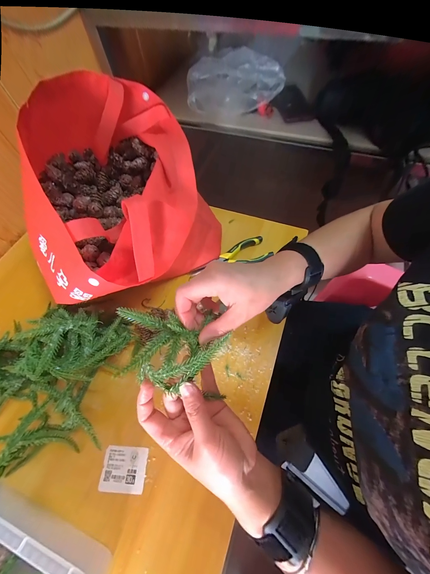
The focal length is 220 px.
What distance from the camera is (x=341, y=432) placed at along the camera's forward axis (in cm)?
27.5

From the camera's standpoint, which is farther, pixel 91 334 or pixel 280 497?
pixel 91 334

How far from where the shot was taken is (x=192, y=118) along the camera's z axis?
0.603 m

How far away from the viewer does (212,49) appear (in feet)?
2.471

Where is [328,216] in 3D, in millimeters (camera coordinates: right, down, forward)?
(354, -218, 694)

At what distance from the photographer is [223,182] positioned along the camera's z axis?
0.808m

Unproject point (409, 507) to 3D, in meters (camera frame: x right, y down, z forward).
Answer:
(0.128, 0.145, 0.147)

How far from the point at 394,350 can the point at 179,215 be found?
0.951 feet

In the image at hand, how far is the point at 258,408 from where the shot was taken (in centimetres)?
32.2

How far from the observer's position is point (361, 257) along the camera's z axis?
1.029 feet

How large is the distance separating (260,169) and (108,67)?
46.7cm

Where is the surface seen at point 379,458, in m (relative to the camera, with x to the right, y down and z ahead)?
(0.127, 0.132, 0.172)

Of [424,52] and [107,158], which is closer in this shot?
[107,158]

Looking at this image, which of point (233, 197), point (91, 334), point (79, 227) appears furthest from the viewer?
point (233, 197)

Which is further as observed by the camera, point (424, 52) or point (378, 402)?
point (424, 52)

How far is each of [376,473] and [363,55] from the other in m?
0.666

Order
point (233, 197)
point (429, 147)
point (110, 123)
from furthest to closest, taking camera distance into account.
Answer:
point (233, 197) → point (429, 147) → point (110, 123)

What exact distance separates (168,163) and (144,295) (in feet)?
0.754

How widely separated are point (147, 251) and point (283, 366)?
12.06 inches

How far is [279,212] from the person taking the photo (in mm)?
968

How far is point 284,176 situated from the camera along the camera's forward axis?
0.726m

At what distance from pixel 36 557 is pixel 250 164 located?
0.799 m

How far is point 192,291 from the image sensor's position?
8.33 inches
